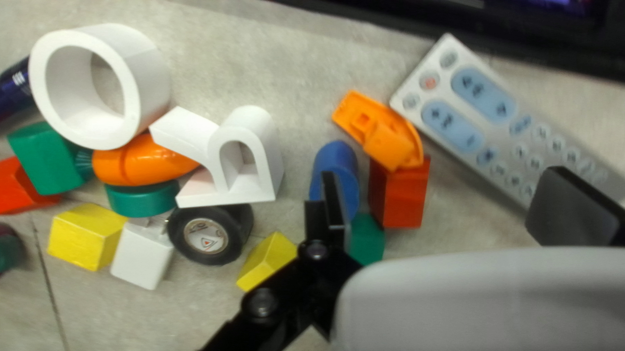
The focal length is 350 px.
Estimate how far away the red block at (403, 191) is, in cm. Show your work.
Real size ≈ 3.9 cm
Edges: (368, 191), (426, 192)
Size in pixels = √((426 − 368)² + (192 − 191)²) = 58 px
Depth = focal length × real size / size in pixels = 350 × 3.9 / 58 = 23.5 cm
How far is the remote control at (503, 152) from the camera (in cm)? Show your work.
Real size ≈ 4.5 cm
Edges: (484, 176), (537, 112)
Size in pixels = √((537 − 484)² + (176 − 112)²) = 83 px
Depth = focal length × real size / size in pixels = 350 × 4.5 / 83 = 19.0 cm
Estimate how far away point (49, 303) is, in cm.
34.7
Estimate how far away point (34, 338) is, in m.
0.38
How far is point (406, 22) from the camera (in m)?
0.20
